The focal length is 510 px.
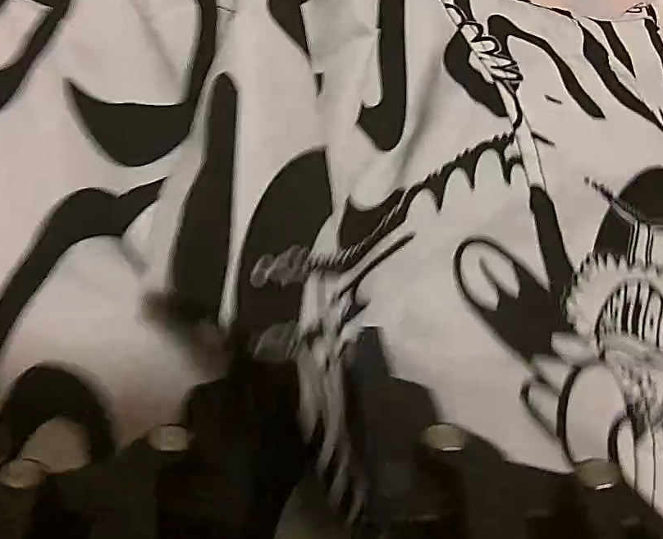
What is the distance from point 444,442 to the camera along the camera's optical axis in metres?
0.076

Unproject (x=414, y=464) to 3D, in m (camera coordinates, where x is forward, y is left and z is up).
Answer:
(0.074, -0.013, -0.030)

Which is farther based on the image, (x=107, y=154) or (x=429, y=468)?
(x=107, y=154)

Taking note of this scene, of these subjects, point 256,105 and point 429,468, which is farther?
point 256,105

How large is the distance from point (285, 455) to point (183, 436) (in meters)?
0.026

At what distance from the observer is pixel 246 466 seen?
0.250 feet

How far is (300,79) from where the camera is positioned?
13.0 cm

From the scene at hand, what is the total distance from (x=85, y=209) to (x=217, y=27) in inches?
3.23

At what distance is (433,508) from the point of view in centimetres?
6.6

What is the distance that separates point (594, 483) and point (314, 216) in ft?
0.264

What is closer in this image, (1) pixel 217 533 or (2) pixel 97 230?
(1) pixel 217 533

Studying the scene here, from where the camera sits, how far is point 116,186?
0.400 feet

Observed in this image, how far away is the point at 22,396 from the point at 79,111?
0.079 m

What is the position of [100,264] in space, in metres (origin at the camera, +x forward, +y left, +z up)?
(0.112, 0.054, 0.000)

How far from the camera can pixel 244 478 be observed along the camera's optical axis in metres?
0.073

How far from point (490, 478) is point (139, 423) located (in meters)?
0.071

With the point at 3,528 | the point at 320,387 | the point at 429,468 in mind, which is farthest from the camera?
the point at 320,387

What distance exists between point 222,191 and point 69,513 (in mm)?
76

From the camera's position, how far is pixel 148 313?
111 mm

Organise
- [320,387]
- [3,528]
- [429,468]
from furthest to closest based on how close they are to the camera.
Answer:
[320,387] → [429,468] → [3,528]

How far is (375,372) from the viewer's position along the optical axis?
3.81 inches

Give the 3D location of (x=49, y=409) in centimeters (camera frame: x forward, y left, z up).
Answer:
(9.4, 5.9, -3.1)

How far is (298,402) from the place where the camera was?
0.099 meters
